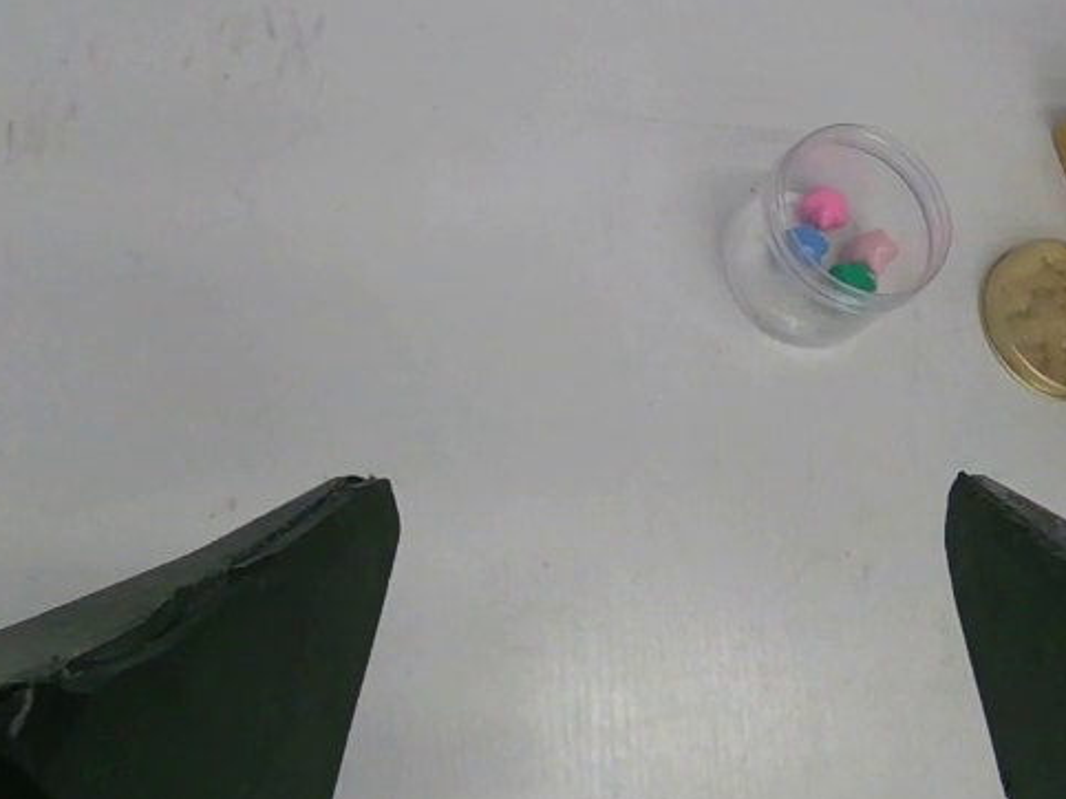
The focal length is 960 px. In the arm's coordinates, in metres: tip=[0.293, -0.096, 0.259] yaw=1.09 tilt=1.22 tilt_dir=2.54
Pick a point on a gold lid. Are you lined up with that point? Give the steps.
Gold lid: pixel (1056, 310)
Going straight down, the gripper lands at: (472, 621)
Offset right in the picture: about 0.276 m
Offset up in the picture: about 0.158 m
Picture right, in the arm's axes = (cos(yaw), sin(yaw)) = (cos(1.09), sin(1.09)) = (0.462, 0.887)
Picture up, in the arm's axes = (-sin(yaw), cos(yaw)) = (-0.887, 0.462)
Move = offset right * picture right + offset up * picture up = 0.276 * (0.462, 0.887) + 0.158 * (-0.887, 0.462) = (-0.013, 0.318) m
New position = tip + move = (0.293, -0.096) + (-0.013, 0.318) = (0.280, 0.222) m
Distance to move = sqrt((-0.013)^2 + 0.318^2) = 0.318 m
Lined up (within 0.02 m)? 0.318 >= 0.02, so no
